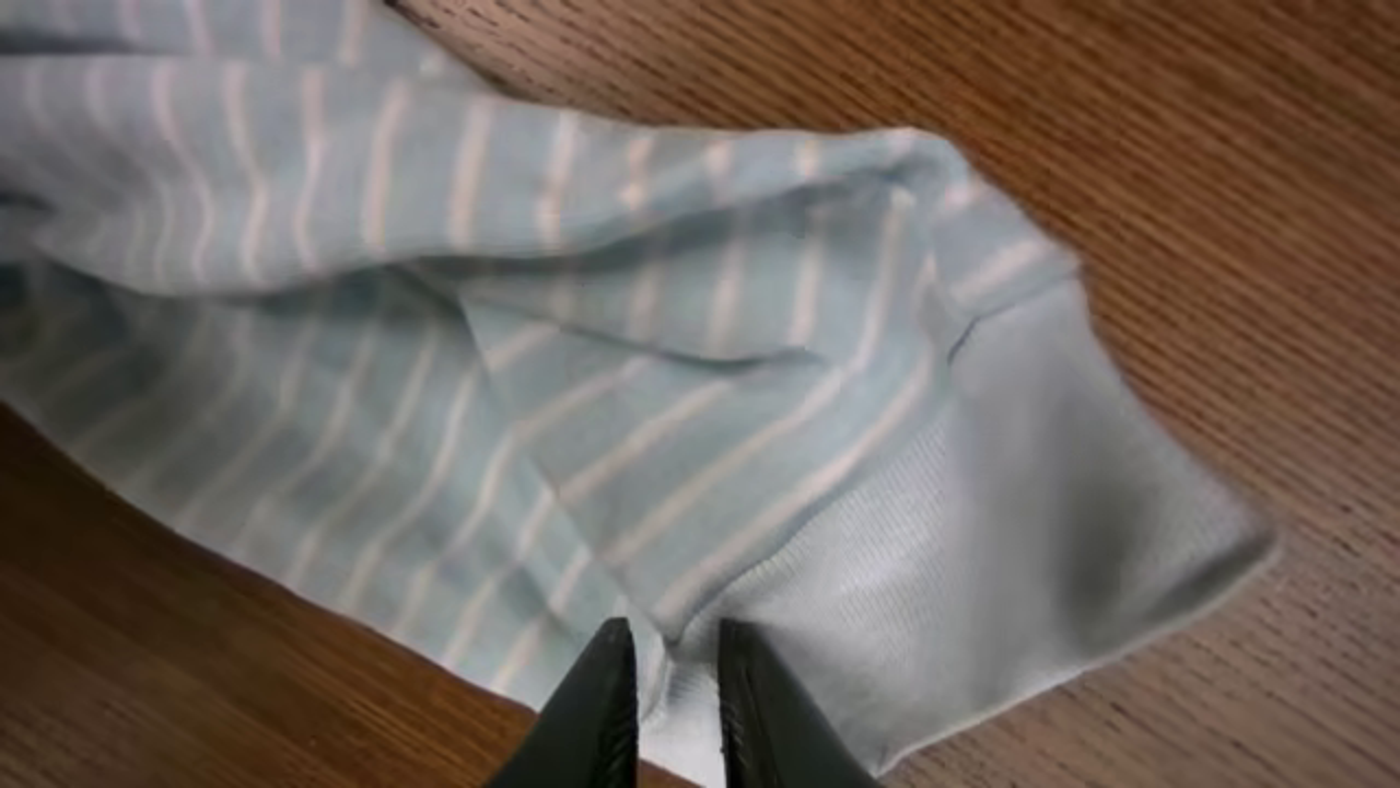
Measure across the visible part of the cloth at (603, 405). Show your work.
Real size ≈ 9.5 cm
Endpoints: (533, 703), (669, 130)
Size in pixels = √((669 − 533)² + (703 − 130)²) = 589 px
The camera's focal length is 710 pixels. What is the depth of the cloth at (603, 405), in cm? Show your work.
Distance from the camera = focal length × real size ÷ size in pixels = 710 × 9.5 ÷ 589 = 11.5 cm
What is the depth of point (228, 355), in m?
0.118
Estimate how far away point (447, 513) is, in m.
0.119
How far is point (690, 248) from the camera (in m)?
0.102
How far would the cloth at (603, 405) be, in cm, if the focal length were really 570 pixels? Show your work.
Distance from the camera = focal length × real size ÷ size in pixels = 570 × 9.5 ÷ 589 = 9.2 cm
